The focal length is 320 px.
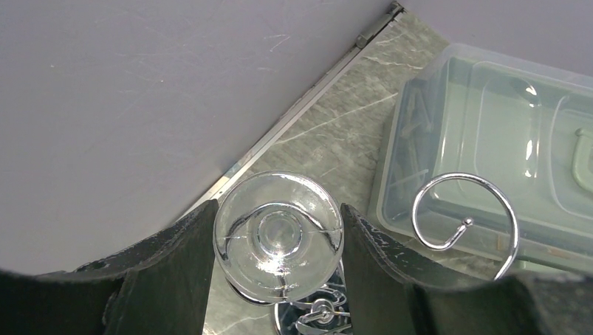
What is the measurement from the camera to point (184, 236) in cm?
9.8

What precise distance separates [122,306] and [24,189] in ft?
0.708

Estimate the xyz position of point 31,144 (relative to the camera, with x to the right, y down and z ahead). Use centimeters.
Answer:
(-16.3, -1.4, 19.3)

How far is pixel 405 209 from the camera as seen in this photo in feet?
1.197

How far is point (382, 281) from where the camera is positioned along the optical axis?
0.238ft

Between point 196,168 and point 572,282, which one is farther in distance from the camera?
point 196,168

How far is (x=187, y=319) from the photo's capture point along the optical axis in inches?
3.84

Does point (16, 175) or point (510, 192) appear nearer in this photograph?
point (16, 175)

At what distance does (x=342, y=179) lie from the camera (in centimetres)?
51.3

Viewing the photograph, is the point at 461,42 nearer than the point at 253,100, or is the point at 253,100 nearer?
the point at 253,100

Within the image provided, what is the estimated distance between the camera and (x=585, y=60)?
0.463 meters

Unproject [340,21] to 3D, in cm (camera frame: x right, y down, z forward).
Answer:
(6.4, -21.1, 46.2)

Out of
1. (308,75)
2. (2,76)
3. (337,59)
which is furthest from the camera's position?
(337,59)

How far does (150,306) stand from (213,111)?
0.294 m

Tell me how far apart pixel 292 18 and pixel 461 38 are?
15.41 inches

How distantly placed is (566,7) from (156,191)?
595 millimetres

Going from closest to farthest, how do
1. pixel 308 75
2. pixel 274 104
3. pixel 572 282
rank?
pixel 572 282 < pixel 274 104 < pixel 308 75

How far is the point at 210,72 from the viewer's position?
0.947 feet

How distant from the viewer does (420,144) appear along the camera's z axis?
34.2 centimetres

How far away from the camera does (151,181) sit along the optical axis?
0.351 m

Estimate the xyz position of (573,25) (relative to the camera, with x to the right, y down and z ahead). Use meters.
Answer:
(0.387, -0.198, 0.446)

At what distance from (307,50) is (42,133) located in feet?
1.067

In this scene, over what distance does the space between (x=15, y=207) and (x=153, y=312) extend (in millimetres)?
219
